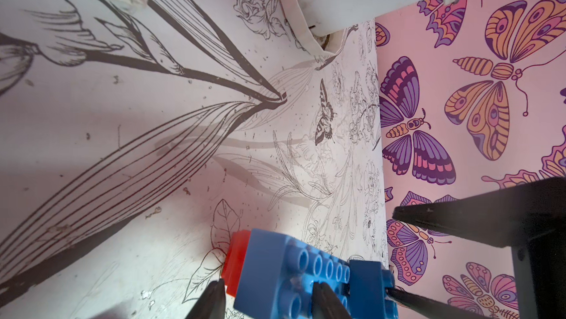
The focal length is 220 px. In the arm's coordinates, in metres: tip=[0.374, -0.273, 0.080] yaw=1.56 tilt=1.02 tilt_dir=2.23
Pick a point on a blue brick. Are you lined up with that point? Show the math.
Blue brick: pixel (284, 265)
Spot straight below the gripper: (269, 294)
Offset right in the picture ≈ -0.003 m
Offset up in the picture ≈ 0.014 m
Picture right, in the arm's axes = (cos(yaw), sin(yaw)) = (cos(1.56), sin(1.56)) = (0.011, 1.000)
Picture up, in the arm's axes = (-sin(yaw), cos(yaw)) = (-1.000, 0.011)
Move = offset right × picture right + offset up × picture up = -0.003 × (0.011, 1.000) + 0.014 × (-1.000, 0.011) = (-0.014, -0.003) m
Target = tip + move = (0.374, -0.273) + (-0.014, -0.003) = (0.360, -0.276) m
Distance to move = √((-0.014)² + (-0.003)²) = 0.014 m
Lined up (within 0.02 m)? 0.014 < 0.02, so yes
